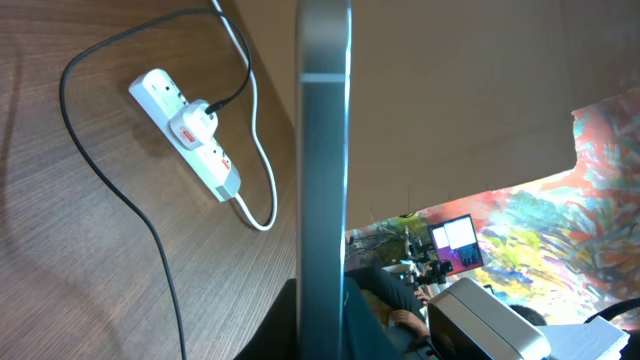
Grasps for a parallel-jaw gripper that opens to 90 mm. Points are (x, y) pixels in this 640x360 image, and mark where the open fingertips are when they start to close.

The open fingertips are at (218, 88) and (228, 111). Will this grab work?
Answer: Yes

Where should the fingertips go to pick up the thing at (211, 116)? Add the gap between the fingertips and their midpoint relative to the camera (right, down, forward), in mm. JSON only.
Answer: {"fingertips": [[218, 83], [232, 141]], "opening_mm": 81, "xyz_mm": [-125, -90, 424]}

